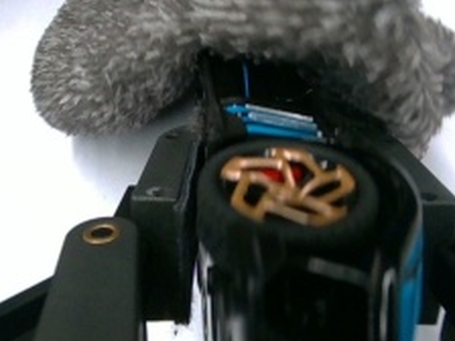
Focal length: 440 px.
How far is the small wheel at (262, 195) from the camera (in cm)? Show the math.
Physical size: about 2.9 cm
Endpoints: (198, 199), (375, 190)
Size in the image = sqrt((375 - 198)^2 + (199 - 190)^2) = 177 px
Depth = focal length * physical size / size in the image = 440 * 2.9 / 177 = 7.2 cm
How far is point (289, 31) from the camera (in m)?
0.098
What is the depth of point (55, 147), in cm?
19.0
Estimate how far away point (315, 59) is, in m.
0.089
